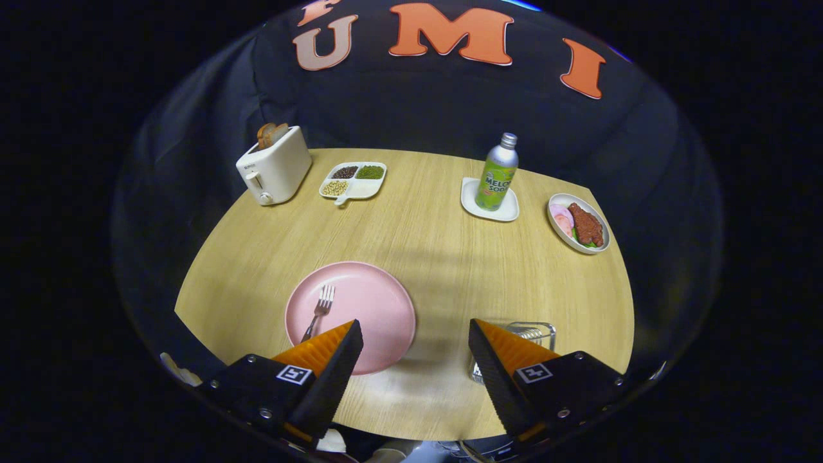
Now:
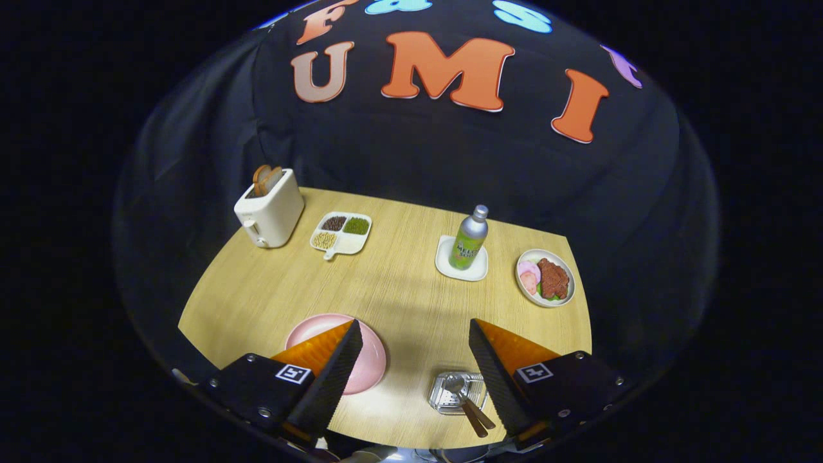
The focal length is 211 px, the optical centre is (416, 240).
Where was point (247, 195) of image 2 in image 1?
[250, 152]
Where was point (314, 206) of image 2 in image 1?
[322, 162]
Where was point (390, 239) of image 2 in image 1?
[408, 183]
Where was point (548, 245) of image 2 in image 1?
[574, 193]
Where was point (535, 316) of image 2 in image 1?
[575, 263]
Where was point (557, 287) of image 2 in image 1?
[592, 232]
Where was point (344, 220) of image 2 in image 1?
[356, 168]
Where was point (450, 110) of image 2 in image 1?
[459, 65]
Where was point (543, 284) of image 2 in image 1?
[578, 228]
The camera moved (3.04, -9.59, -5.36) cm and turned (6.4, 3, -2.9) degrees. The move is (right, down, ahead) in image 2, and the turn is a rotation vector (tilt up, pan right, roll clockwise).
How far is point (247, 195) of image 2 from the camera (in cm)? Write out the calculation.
Match in image 1: (250, 152)
Lens distortion: too large to triangulate
Estimated depth ≈ 40.9 cm
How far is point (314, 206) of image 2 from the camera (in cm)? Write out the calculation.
Match in image 1: (322, 162)
Lens distortion: too large to triangulate
Estimated depth ≈ 63.5 cm
